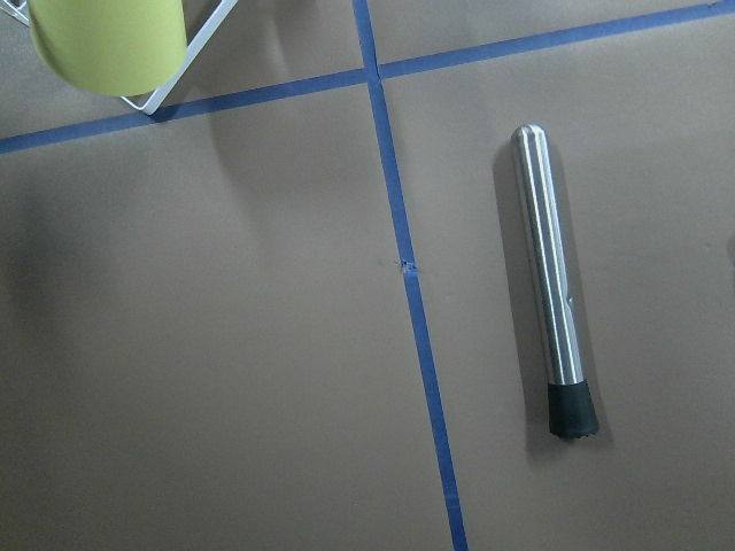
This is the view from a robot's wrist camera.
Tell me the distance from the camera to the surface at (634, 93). ~363 millimeters
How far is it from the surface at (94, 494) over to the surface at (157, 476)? ~47 millimeters
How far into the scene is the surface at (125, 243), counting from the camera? ~367 millimeters
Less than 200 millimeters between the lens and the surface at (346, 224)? no
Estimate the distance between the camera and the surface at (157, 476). ~376 millimeters
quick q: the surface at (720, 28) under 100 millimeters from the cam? no
